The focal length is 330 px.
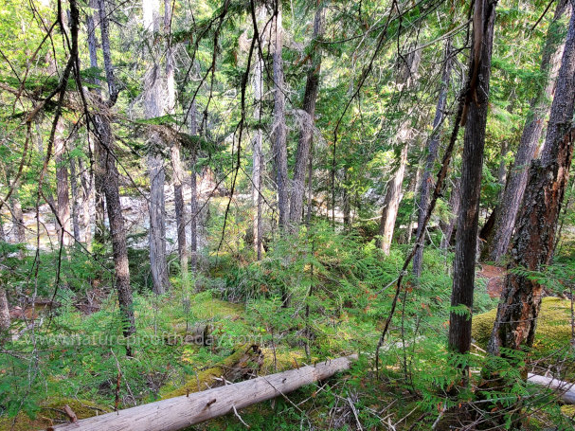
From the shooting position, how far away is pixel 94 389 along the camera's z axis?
4220 millimetres

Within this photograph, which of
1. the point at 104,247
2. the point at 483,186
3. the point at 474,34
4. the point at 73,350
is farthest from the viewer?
the point at 483,186

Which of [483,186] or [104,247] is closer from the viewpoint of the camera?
[104,247]

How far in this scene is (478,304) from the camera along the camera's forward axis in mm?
5842

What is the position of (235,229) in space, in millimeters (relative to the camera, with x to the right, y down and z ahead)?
(-1687, 463, 10691)

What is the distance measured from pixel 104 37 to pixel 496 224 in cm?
1485

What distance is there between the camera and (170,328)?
632 centimetres

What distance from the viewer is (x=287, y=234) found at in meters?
5.60

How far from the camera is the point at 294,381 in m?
4.01

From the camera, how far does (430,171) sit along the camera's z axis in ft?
20.7

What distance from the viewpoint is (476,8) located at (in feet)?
4.24

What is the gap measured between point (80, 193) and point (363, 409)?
14.1 m

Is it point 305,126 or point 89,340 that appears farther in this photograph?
point 305,126

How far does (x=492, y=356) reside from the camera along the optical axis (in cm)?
233

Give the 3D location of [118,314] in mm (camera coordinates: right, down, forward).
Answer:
(-2366, 1386, 4667)

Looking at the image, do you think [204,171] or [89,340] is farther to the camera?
[89,340]

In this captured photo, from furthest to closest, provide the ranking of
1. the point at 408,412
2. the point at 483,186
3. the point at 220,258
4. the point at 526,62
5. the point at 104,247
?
the point at 220,258 > the point at 483,186 > the point at 104,247 > the point at 526,62 > the point at 408,412

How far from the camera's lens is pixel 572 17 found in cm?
298

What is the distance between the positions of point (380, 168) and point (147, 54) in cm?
667

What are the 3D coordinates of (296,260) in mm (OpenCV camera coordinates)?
(131, 610, 4373)

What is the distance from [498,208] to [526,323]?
12696mm

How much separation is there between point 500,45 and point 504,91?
1849 millimetres

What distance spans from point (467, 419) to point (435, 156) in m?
5.29
